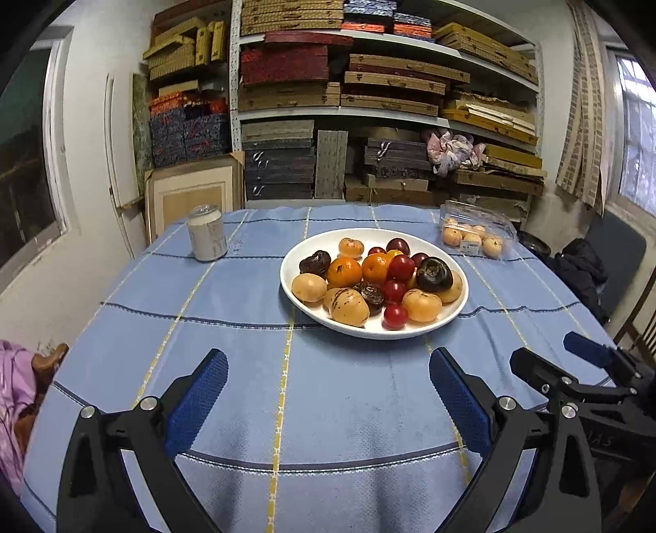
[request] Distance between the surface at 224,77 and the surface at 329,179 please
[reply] 114.9 cm
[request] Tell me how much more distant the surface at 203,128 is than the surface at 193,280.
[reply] 77.3 cm
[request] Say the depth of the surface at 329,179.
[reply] 133.1 cm
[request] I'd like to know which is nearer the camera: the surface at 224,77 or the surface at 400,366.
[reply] the surface at 400,366
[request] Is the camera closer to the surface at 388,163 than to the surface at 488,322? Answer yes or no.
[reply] no
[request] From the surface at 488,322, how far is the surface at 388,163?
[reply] 118.3 cm
